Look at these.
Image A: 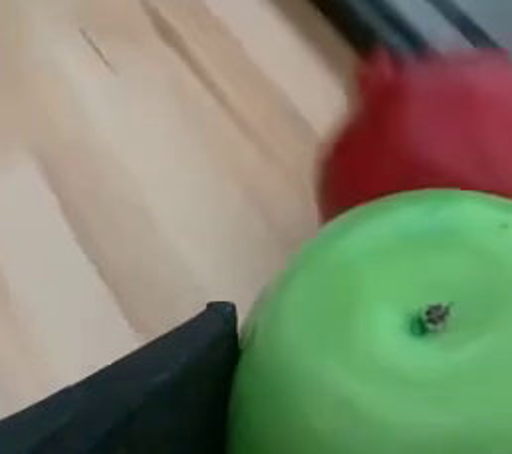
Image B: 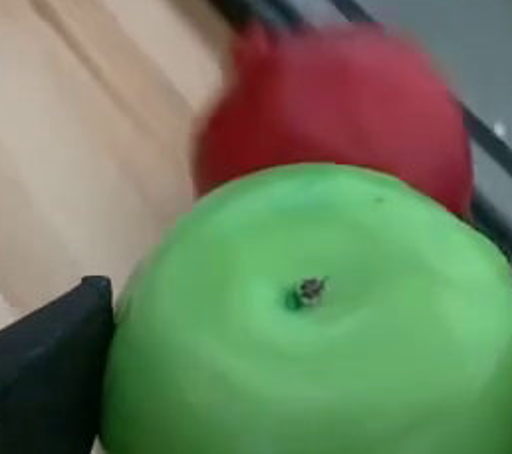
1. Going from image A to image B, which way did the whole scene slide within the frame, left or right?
left
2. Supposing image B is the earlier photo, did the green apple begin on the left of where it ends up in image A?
yes
